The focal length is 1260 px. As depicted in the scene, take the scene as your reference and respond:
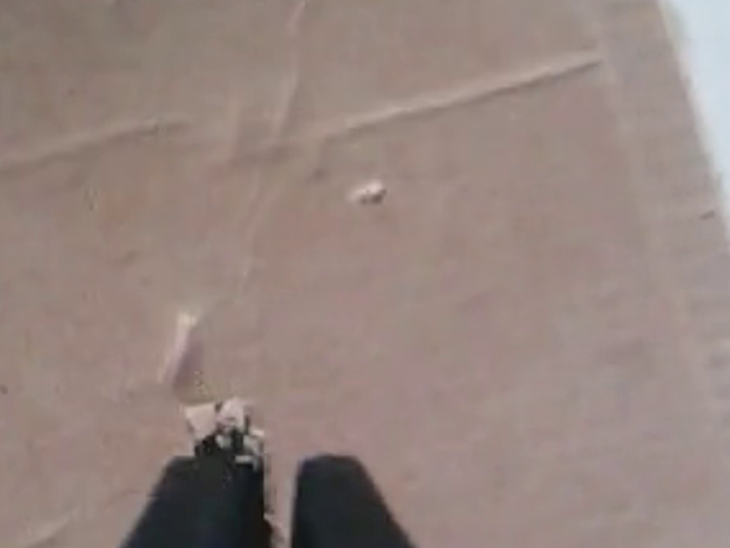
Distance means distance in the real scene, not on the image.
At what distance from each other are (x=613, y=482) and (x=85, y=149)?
89mm

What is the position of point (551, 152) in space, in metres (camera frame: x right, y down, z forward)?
(0.027, -0.018, 0.187)

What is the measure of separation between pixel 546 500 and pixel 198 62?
3.16 inches

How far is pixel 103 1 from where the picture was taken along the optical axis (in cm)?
18.2

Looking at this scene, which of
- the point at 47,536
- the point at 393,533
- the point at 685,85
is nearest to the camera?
the point at 393,533

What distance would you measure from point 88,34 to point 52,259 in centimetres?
3.4

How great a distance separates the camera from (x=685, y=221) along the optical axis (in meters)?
0.29

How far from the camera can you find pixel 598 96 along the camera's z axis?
7.42 inches

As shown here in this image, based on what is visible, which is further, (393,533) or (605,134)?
(605,134)

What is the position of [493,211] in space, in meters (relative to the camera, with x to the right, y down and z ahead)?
(0.019, -0.009, 0.186)

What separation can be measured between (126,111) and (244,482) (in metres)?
0.09

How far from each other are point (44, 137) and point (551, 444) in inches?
3.35

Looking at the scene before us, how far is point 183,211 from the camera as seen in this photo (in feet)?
0.60

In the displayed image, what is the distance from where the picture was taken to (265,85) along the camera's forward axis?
0.603ft

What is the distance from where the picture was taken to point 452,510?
0.18m

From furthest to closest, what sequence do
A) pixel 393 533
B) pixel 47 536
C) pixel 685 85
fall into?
1. pixel 685 85
2. pixel 47 536
3. pixel 393 533

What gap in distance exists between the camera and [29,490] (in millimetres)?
177

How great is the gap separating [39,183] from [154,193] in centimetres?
1.7

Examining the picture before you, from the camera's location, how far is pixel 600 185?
18.7cm

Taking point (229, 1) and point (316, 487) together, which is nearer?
point (316, 487)

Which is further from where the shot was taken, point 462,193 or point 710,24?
point 710,24

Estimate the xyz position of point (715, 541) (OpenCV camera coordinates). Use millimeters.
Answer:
(49, 37, 185)

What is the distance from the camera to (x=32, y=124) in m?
0.18
